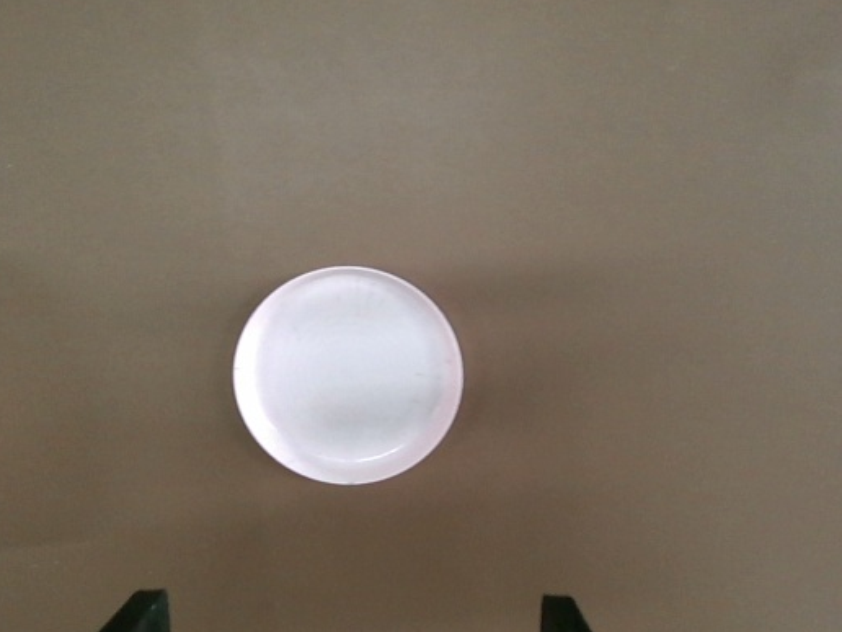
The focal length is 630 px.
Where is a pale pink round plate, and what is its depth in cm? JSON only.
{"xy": [348, 374], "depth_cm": 52.9}
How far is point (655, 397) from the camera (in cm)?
55.0
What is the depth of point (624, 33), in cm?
46.6
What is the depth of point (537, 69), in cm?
47.1
